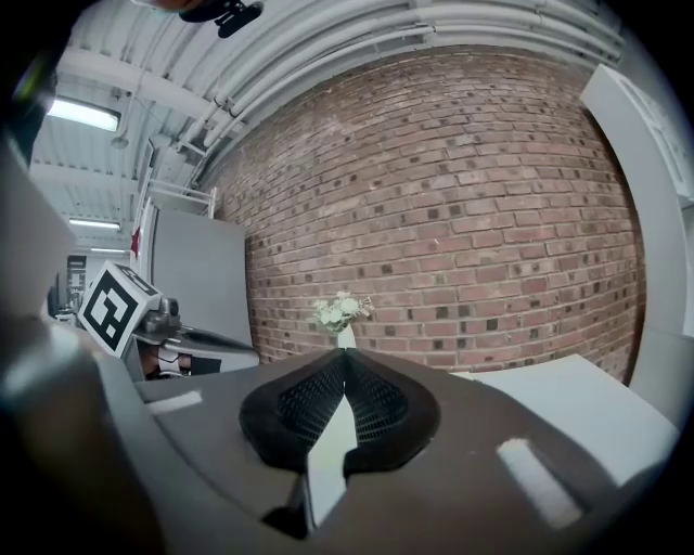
point (320, 327) depth = 71.6 cm
depth to point (305, 230) = 75.3 cm
closer to camera (point (309, 227) vs point (368, 271)) = Point (368, 271)
camera-nearest of point (402, 261) and point (280, 323) = Point (402, 261)
point (412, 189) distance from lens = 55.1 cm
